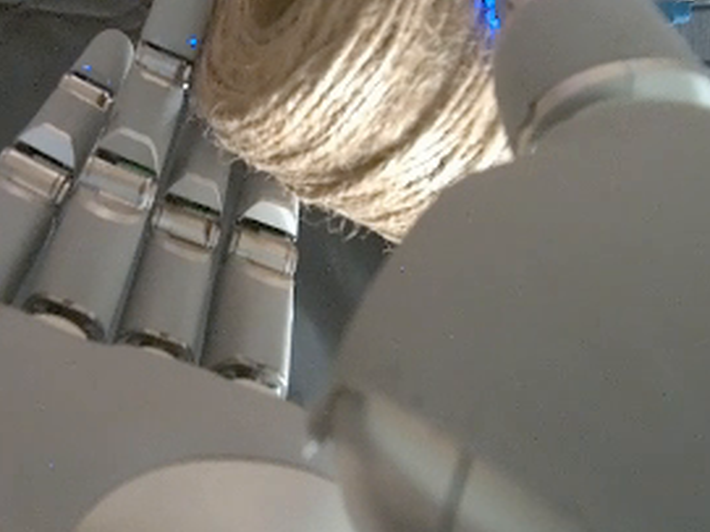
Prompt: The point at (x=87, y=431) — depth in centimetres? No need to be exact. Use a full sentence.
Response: The distance from the camera to the point at (x=87, y=431) is 6 cm.

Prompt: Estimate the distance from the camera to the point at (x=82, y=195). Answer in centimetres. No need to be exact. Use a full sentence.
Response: The camera sees the point at (x=82, y=195) at a depth of 10 cm.

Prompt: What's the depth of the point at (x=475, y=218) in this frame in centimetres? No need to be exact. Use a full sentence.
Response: In this image, the depth of the point at (x=475, y=218) is roughly 7 cm.

